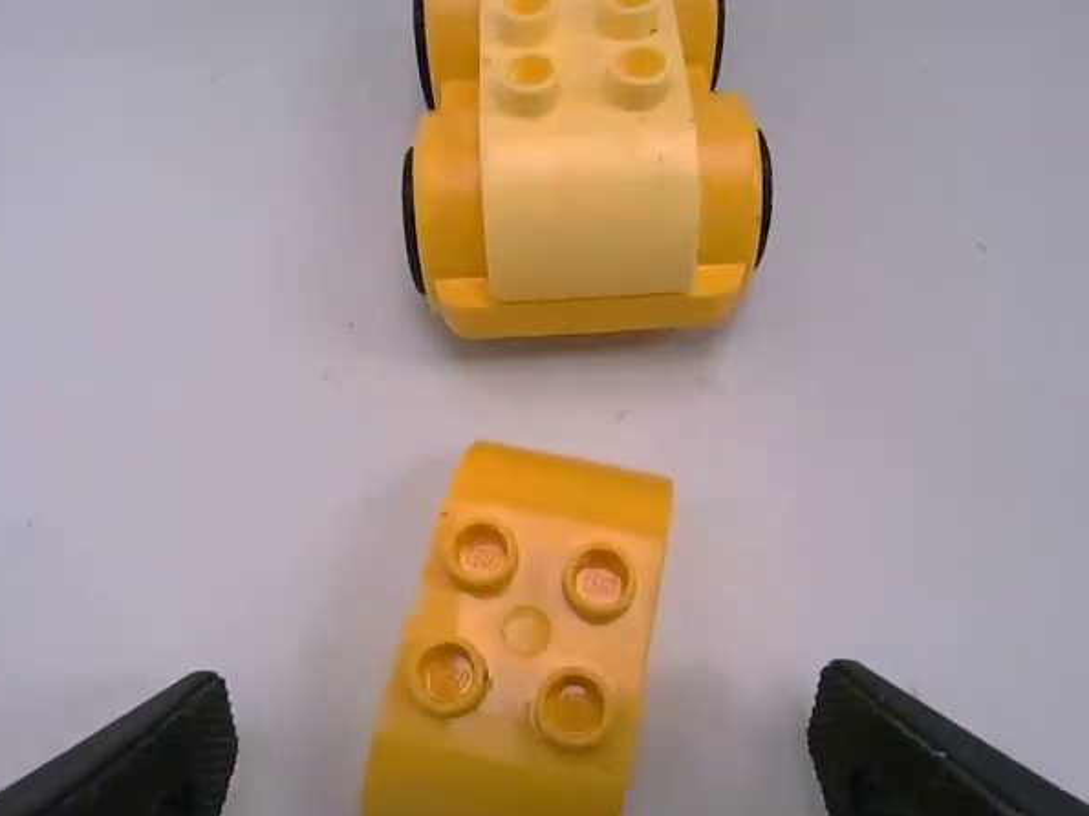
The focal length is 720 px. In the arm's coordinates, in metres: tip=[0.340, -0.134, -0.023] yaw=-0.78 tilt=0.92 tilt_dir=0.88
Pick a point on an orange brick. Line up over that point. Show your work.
Orange brick: at (522, 630)
Spot straight below the gripper: (522, 705)
Error right in the picture ≈ 0.001 m
Error up in the picture ≈ 0.009 m
Picture right, in the arm's axes = (cos(yaw), sin(yaw)) = (cos(-0.78), sin(-0.78)) = (0.711, -0.703)
Picture up, in the arm's axes = (-sin(yaw), cos(yaw)) = (0.703, 0.711)
Move = error right × picture right + error up × picture up = 0.001 × (0.711, -0.703) + 0.009 × (0.703, 0.711) = (0.007, 0.006) m
Target = tip + move = (0.340, -0.134) + (0.007, 0.006) = (0.347, -0.128) m
Distance to move = √(0.007² + 0.006²) = 0.009 m
Lined up before moving (within 0.02 m)? 0.009 < 0.02, so yes
